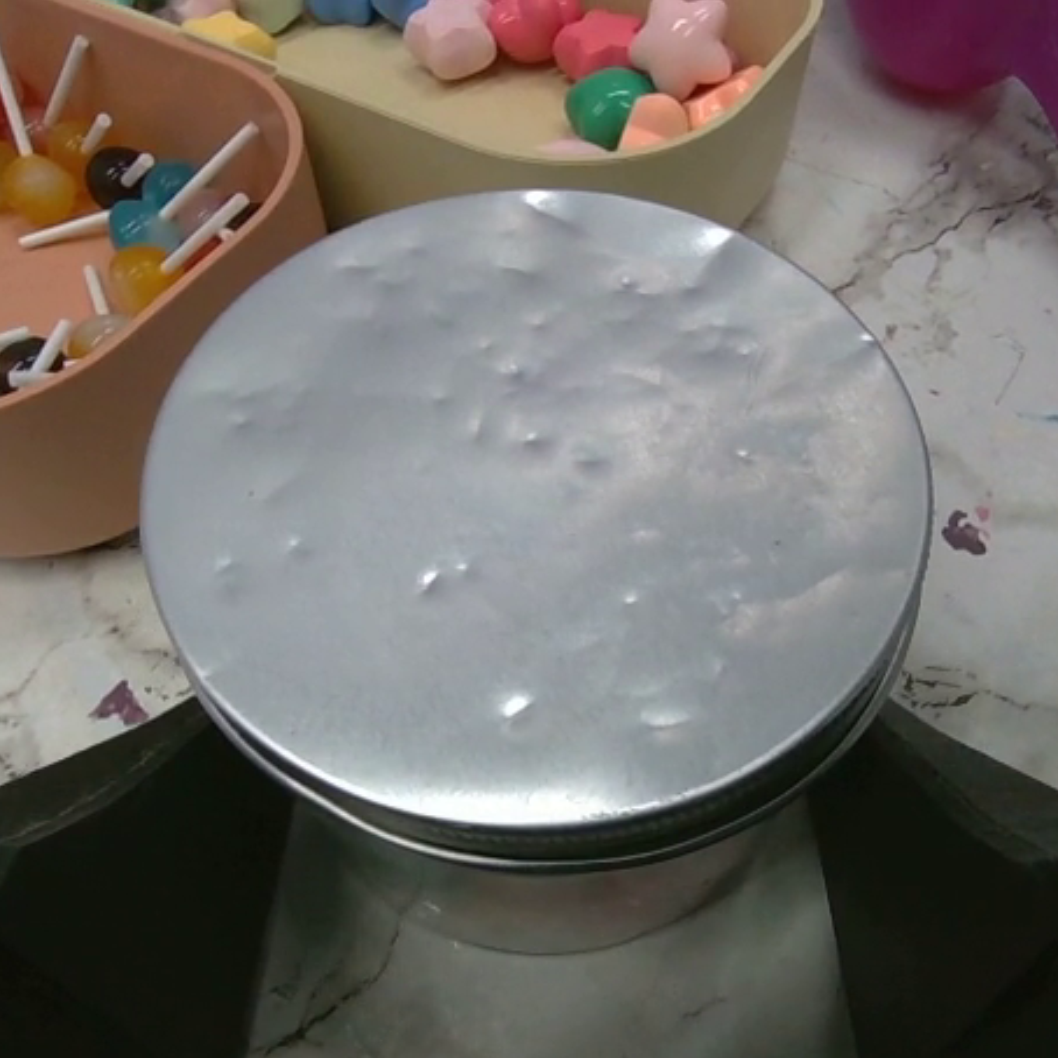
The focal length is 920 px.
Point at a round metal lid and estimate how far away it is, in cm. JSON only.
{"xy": [541, 495], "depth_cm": 9.3}
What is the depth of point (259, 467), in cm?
9.4
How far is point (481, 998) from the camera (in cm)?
12.4
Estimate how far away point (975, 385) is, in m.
0.192
